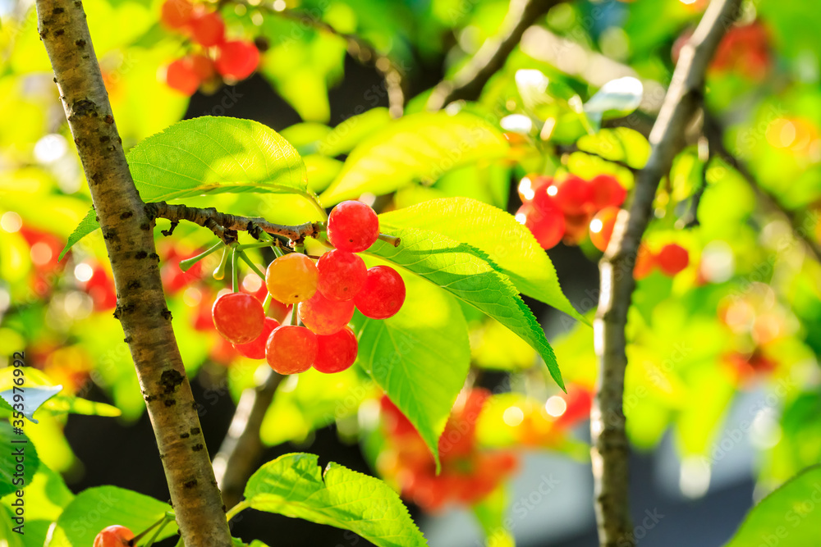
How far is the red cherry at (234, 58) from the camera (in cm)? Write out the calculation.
Edges: (215, 60), (259, 60)
True size ≈ 2.3 cm
Size in the image = 259 − 215 = 44 px
Focal length ≈ 3460 px
Depth = focal length × true size ÷ size in the image = 3460 × 2.3 ÷ 44 = 180.9 cm
